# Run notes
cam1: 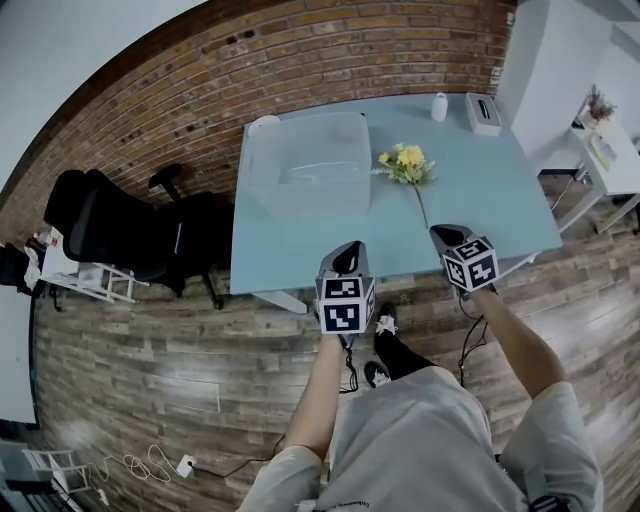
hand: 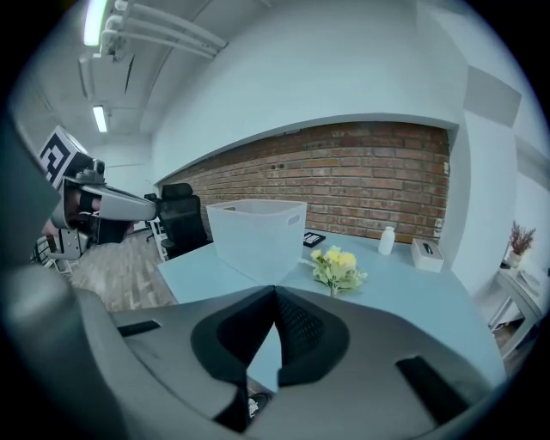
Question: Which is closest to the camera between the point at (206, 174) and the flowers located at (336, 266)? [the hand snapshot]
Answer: The flowers located at (336, 266) is in front.

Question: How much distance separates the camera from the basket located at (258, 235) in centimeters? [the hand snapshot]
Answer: Roughly 32 cm.

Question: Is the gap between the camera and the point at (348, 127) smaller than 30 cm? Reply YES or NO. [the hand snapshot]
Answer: NO

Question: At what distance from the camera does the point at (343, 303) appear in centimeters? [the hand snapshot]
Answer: Close to 7 cm.

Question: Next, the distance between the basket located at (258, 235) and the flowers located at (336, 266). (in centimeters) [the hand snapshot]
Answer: Best guess: 24 cm.

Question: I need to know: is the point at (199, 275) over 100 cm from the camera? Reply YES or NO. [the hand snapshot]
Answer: NO

